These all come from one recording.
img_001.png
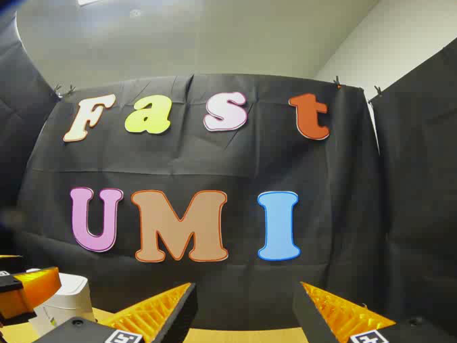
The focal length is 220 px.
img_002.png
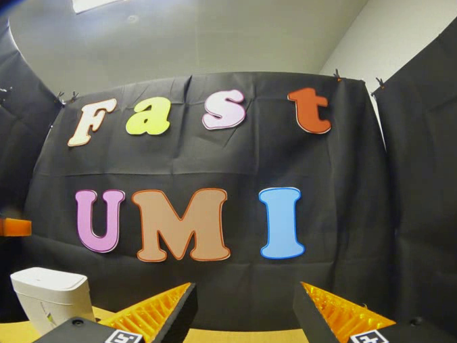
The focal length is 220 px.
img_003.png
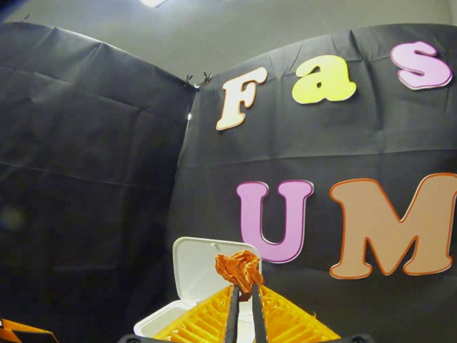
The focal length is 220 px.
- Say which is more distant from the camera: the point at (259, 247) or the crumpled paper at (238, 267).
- The point at (259, 247)
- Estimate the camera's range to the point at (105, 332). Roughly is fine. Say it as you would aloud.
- Twenty-two inches
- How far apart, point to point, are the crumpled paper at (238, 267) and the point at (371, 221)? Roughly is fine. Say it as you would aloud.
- Nineteen inches
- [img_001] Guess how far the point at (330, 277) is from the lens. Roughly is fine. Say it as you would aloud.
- Twenty-seven inches
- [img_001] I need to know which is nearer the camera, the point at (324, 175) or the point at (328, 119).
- The point at (324, 175)
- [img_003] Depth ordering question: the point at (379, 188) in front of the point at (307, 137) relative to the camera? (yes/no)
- Yes
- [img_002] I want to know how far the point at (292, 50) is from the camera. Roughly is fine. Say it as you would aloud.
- Seventy-four inches
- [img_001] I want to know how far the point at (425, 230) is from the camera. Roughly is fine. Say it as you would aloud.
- Twenty-three inches
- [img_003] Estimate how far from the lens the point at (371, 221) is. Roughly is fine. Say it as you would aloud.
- Eighteen inches
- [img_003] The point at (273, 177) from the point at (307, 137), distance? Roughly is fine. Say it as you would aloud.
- Seven inches
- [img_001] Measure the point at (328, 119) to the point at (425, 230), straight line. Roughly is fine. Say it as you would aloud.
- Twenty-eight inches
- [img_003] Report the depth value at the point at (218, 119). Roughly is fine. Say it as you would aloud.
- Thirty-eight inches
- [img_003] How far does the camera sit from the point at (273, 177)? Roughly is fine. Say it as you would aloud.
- Twenty-eight inches
